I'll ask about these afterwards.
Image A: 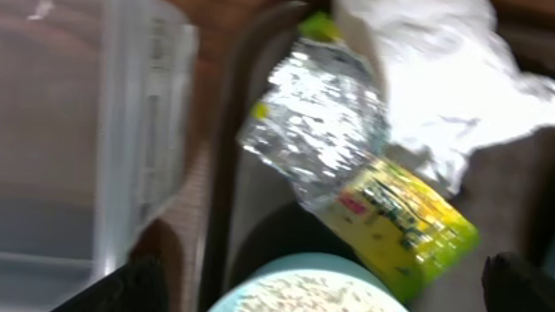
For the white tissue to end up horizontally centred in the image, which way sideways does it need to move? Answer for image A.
Left
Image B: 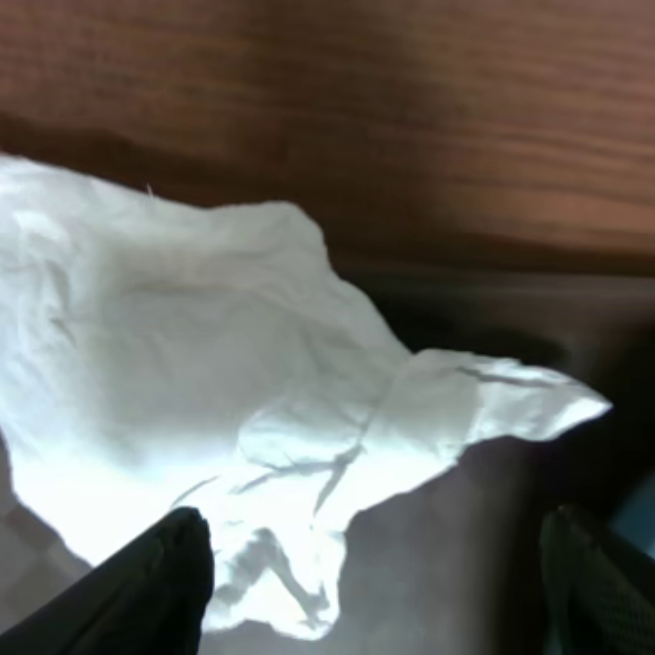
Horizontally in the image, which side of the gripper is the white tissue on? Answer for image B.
Left
